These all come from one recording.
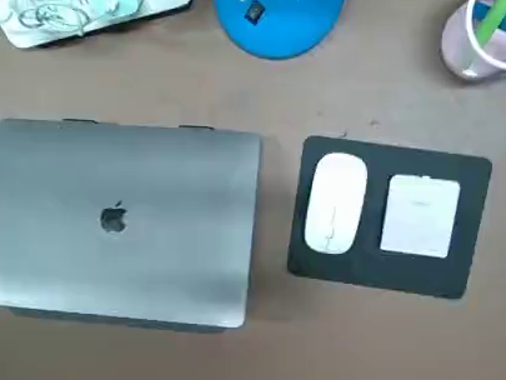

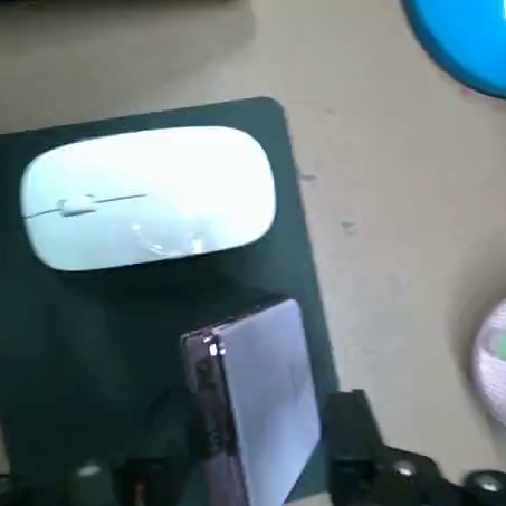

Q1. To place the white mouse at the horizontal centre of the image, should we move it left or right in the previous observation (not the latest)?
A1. Left.

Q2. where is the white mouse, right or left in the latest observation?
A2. Left.

